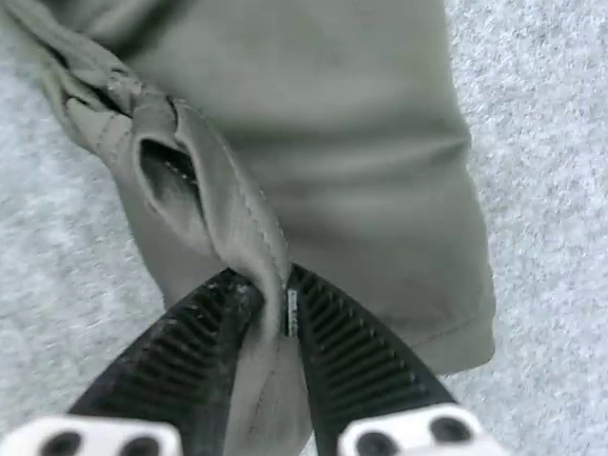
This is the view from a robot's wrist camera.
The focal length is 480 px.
closer to camera: the spot at pixel (564, 79) or the spot at pixel (290, 294)?
the spot at pixel (290, 294)
what depth is the spot at pixel (552, 325) at
Don't use digits.
two hundred forty-one millimetres
is the spot at pixel (525, 318) further away than 500 millimetres from cam
(Y/N)
N
